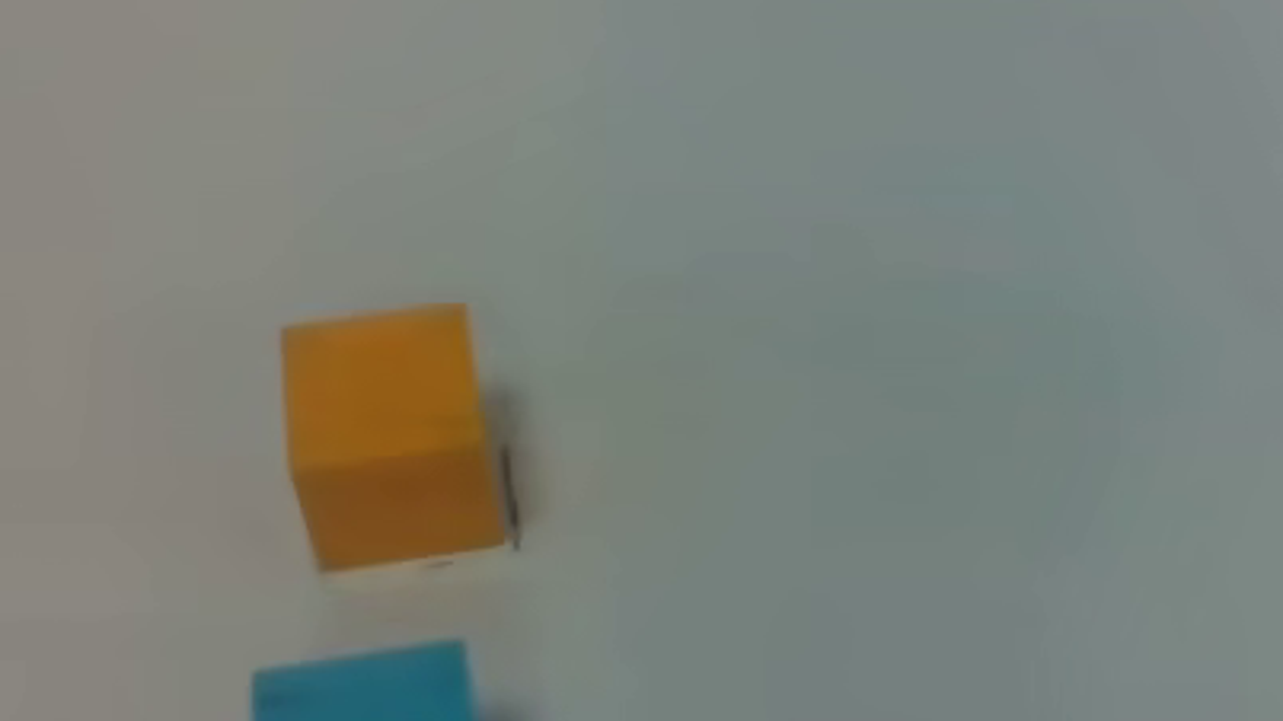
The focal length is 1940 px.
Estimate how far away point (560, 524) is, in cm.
44.9
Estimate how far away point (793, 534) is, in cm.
45.0
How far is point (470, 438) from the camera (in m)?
0.413
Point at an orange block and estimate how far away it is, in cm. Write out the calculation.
Location: (387, 454)
Edge pixels: (366, 316), (408, 558)
Size in the image = sqrt((408 - 366)**2 + (558 - 316)**2) = 246 px
Actual size ~ 5.5 cm
Depth = focal length * actual size / size in the image = 1940 * 5.5 / 246 = 43.4 cm
